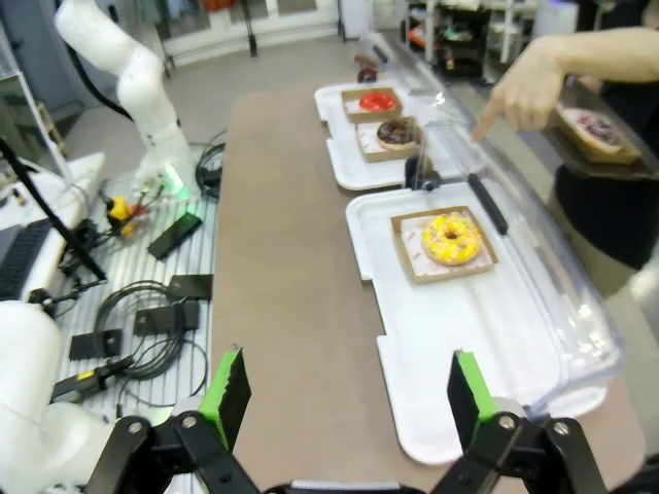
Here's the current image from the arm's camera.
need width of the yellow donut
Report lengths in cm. The physical width of the yellow donut comes out to 9.6 centimetres.
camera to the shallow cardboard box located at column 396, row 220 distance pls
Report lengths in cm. Looking through the camera, the shallow cardboard box located at column 396, row 220 is about 61.4 centimetres away.
